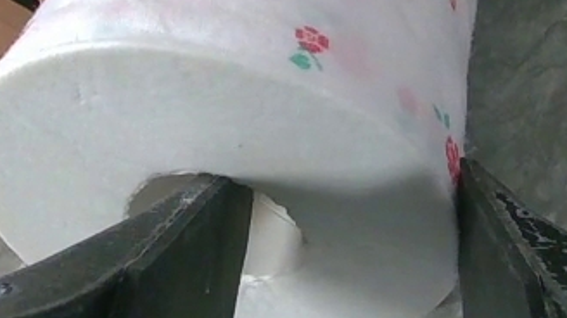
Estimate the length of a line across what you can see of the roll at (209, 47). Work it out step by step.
True size ≈ 8.9 cm
Endpoints: (23, 34), (467, 67)
Size in the image = sqrt((467 - 23)^2 + (67 - 34)^2) = 445 px
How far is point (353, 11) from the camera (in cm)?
12.6
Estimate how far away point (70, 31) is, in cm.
11.0
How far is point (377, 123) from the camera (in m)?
0.116
